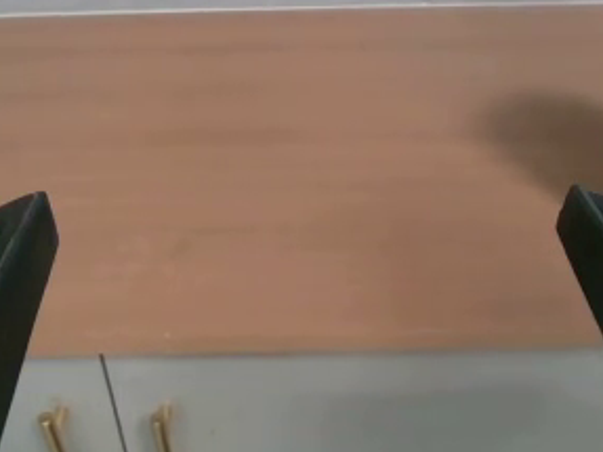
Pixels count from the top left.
1. How far is the spot at pixel <234, 70> from me, looking through this camera?
A) 78.0 cm
B) 39.9 cm
C) 20.5 cm
A)
2. How far off is the spot at pixel <393, 305> from the spot at pixel <234, 70>?
A) 14.0 cm
B) 70.7 cm
C) 41.2 cm
D) 24.0 cm
C)
3. am i right that the spot at pixel <538, 215> is further from camera than the spot at pixel <448, 104>
A) No
B) Yes
A)
4. Identify whichever of the spot at pixel <57, 305> and the spot at pixel <312, 444> lies farther from the camera.
A) the spot at pixel <312, 444>
B) the spot at pixel <57, 305>
A)
